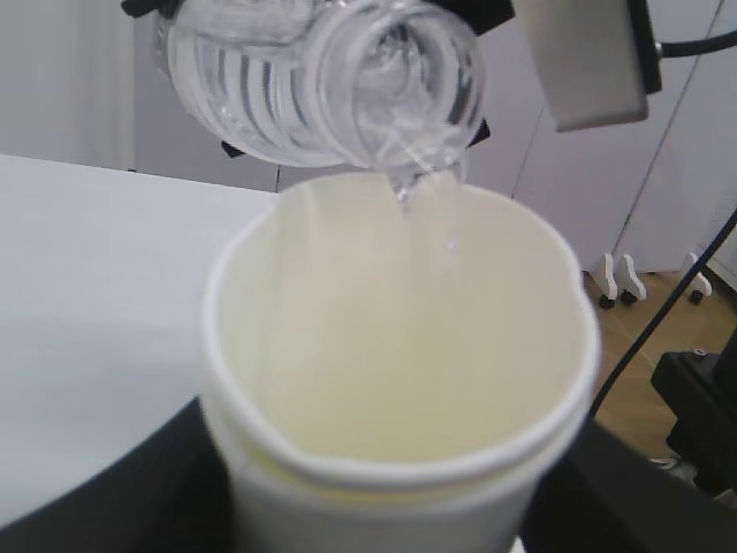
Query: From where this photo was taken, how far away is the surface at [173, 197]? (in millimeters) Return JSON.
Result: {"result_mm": 444}
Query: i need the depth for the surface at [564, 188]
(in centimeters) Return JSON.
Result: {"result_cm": 204.0}
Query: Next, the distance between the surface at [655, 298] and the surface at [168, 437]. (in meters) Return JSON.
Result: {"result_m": 2.654}
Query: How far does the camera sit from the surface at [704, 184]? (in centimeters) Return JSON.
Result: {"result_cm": 223.7}
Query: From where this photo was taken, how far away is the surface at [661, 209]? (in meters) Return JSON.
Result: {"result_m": 2.250}
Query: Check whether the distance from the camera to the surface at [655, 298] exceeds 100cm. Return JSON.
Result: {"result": true}
